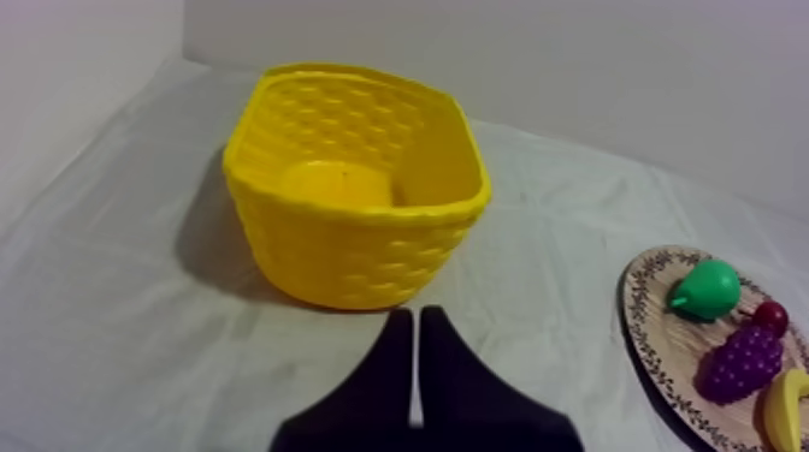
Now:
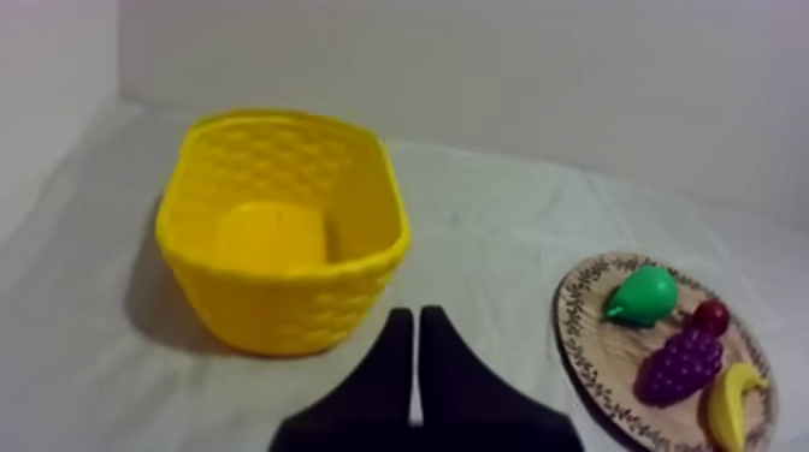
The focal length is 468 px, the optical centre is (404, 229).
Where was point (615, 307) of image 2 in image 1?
[680, 297]
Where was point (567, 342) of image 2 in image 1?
[632, 326]
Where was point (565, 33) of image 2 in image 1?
[638, 23]
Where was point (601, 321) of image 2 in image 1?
[664, 311]
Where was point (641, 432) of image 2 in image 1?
[700, 426]
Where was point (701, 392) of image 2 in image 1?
[758, 394]
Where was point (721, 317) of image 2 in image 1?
[780, 319]
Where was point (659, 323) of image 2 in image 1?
[718, 320]
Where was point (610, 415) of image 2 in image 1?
[672, 404]
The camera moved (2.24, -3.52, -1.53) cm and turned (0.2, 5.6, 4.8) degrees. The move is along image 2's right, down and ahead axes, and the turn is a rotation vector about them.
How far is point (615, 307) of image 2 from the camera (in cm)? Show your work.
Same point in image 1: (680, 297)
Lens distortion: too large to triangulate
Estimated depth ≈ 47.5 cm
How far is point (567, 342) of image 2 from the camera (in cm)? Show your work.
Same point in image 1: (632, 326)
Lens distortion: too large to triangulate
Estimated depth ≈ 43.6 cm
